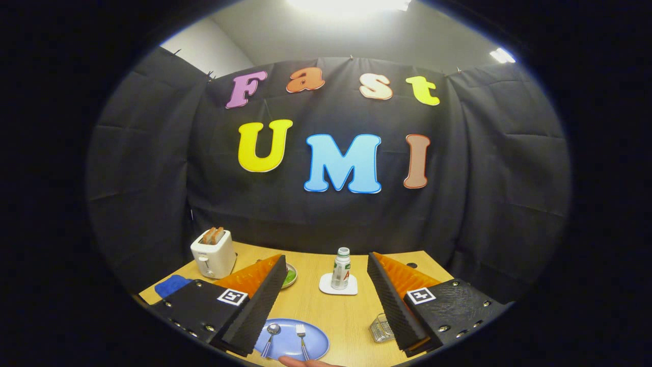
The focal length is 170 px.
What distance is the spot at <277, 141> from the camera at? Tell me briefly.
Looks like 0.749 m.
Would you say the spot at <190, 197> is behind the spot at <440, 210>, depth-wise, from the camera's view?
Yes.
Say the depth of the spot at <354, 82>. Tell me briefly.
The spot at <354, 82> sits about 0.702 m away.
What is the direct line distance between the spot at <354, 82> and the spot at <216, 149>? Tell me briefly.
Around 0.877 m.
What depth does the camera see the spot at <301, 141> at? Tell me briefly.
Its depth is about 0.745 m.
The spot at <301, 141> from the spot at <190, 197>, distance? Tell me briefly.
~0.850 m
